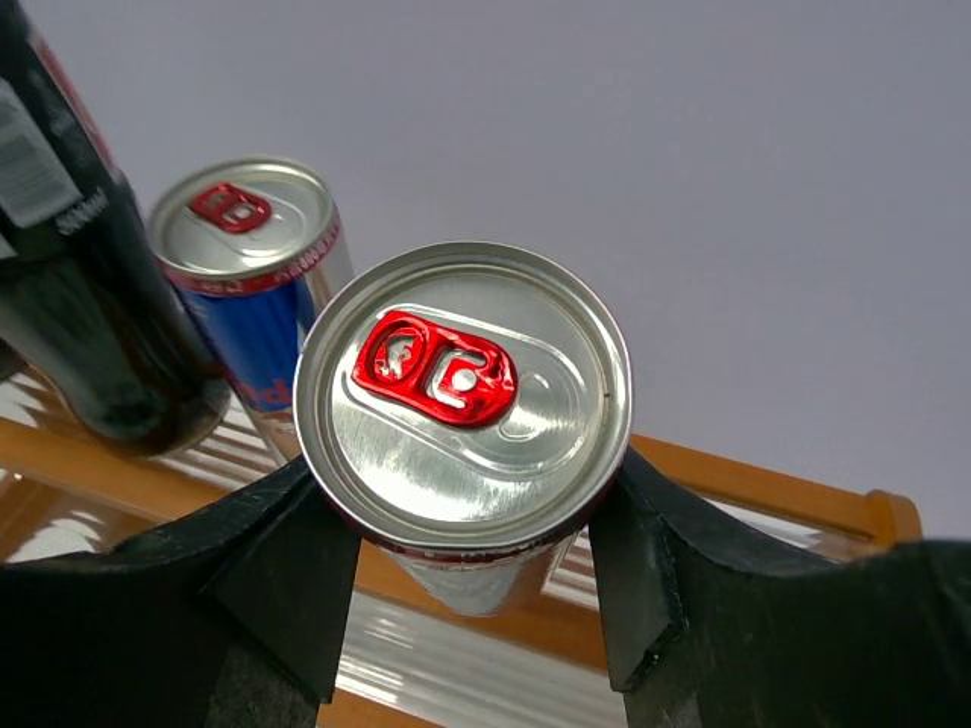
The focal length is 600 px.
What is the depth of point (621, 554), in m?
0.10
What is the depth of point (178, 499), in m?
0.25
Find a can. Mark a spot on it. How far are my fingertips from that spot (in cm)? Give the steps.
Where the fingertips would meet: at (476, 435), depth ≈ 14.9 cm
Can: at (463, 398), depth ≈ 9.0 cm
Ahead = object depth - fingertip depth = 9.0 - 14.9 = -5.9 cm
Right of the fingertips ≈ 0.0 cm
Down from the fingertips ≈ -1.3 cm
Straight-line distance = √(ahead² + right² + down²) = √((-5.9)² + 0.0² + (-1.3)²) = 6.0 cm
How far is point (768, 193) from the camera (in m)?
0.34
